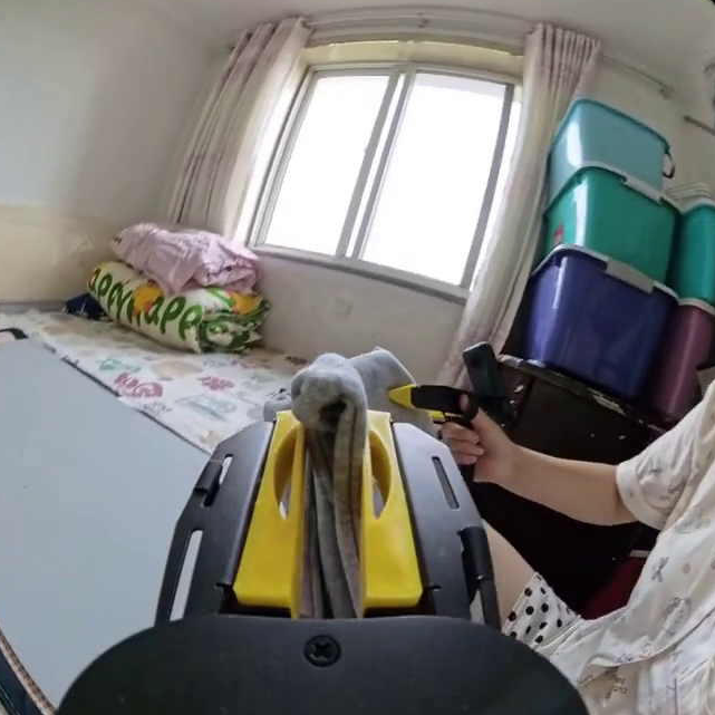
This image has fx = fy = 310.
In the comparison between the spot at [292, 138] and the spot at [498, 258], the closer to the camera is the spot at [498, 258].
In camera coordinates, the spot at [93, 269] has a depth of 2.39 metres.
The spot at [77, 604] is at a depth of 0.25 metres.
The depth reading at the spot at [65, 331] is 1.57 metres.
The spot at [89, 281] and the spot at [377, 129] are 2.93 metres apart.
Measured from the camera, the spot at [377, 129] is 2.57 metres away.
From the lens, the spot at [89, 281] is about 2.12 metres away.
